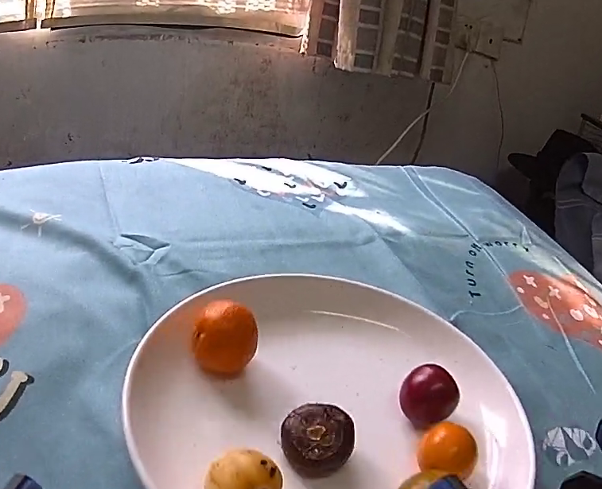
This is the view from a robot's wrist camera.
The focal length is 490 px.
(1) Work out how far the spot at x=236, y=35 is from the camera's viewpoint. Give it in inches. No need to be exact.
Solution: Depth: 39 inches.
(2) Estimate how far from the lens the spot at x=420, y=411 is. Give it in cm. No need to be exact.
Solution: Roughly 29 centimetres.
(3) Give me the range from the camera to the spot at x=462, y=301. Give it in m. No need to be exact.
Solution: Its depth is about 0.43 metres.
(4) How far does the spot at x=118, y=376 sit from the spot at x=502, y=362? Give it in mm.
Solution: It comes to 293 millimetres.
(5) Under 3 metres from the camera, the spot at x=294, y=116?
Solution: Yes.
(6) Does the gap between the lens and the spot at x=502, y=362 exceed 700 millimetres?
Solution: No.
